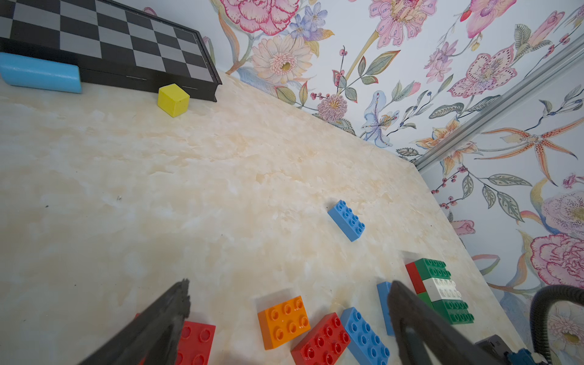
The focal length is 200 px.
Ranked by vertical place in the image, with rank 1 nearest the top edge, which of the green brick seen at column 430, row 268 or the blue brick seen at column 368, row 349 has the higher-numbered rank?

the blue brick

Does `assert z(the blue brick seen at column 368, row 349) <= z(the green brick seen at column 430, row 268)` pass, with z the distance along the camera's optical axis?

yes

On a mirror-reversed display of this view, which side of the green brick seen at column 430, row 268 would the orange brick seen at column 284, row 323 show up on, left or right?

right

If the arm was aimed at the green brick seen at column 430, row 268 but stopped at the orange brick seen at column 284, row 323, on which side of its target did it miss, left or right?

left

